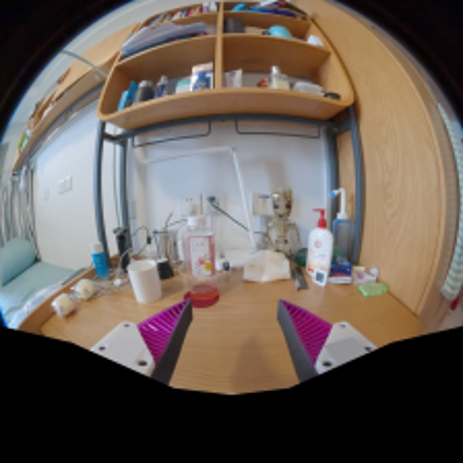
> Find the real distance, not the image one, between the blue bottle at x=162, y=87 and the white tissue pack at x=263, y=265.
62.1 centimetres
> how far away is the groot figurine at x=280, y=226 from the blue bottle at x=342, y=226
20.4 centimetres
